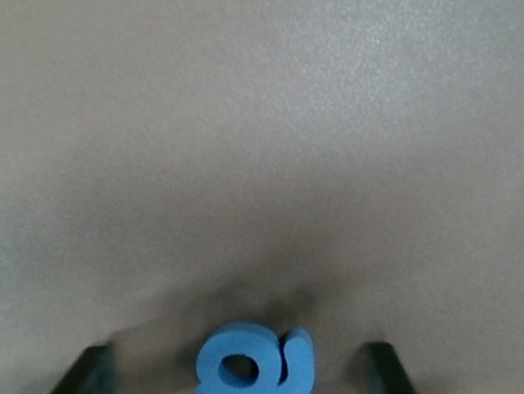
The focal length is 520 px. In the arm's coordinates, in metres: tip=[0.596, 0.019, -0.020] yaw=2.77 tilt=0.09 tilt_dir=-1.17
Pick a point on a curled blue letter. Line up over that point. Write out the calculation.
Curled blue letter: pixel (281, 388)
Where the gripper would land: (240, 358)
Error right in the image ≈ 0.014 m
Error up in the image ≈ 0.001 m
Image right, in the arm's axes = (cos(yaw), sin(yaw)) = (cos(2.77), sin(2.77)) = (-0.932, 0.363)
Image up, in the arm's axes = (-sin(yaw), cos(yaw)) = (-0.363, -0.932)
Move = error right · image right + error up · image up = 0.014 · (-0.932, 0.363) + 0.001 · (-0.363, -0.932) = (-0.013, 0.004) m
Target = tip + move = (0.596, 0.019) + (-0.013, 0.004) = (0.583, 0.023) m
Length of the move = √((-0.013)² + 0.004²) = 0.014 m
Lined up before the move (within 0.02 m)? 0.014 < 0.02, so yes
